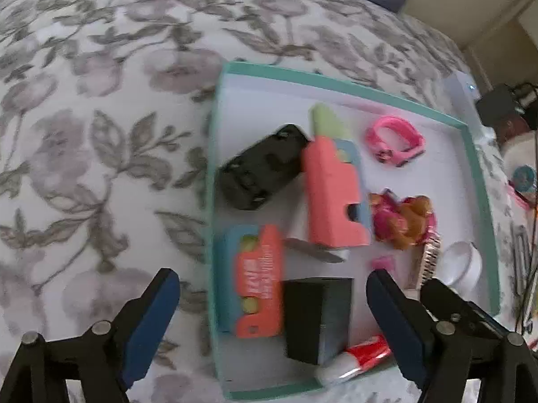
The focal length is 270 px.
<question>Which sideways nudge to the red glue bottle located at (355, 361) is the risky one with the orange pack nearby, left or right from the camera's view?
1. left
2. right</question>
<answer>1</answer>
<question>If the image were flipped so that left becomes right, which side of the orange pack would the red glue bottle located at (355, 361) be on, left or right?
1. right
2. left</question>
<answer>2</answer>
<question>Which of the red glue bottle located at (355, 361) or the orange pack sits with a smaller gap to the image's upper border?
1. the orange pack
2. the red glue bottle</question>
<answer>1</answer>
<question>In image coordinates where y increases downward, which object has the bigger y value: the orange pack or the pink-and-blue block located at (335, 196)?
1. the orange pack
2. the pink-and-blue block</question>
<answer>1</answer>
